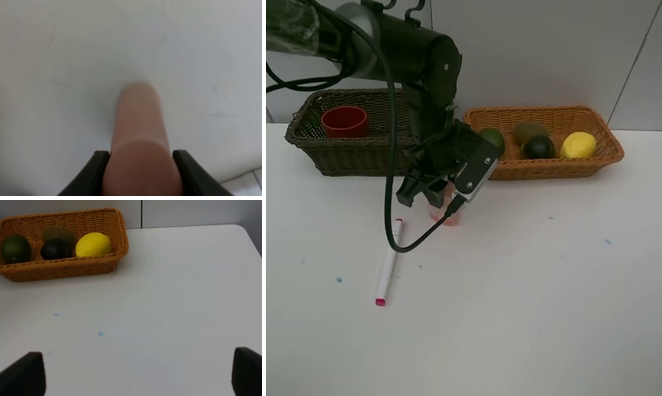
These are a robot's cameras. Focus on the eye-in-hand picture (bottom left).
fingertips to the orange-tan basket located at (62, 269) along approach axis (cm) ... 39.7
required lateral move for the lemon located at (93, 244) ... left
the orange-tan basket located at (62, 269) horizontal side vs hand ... left
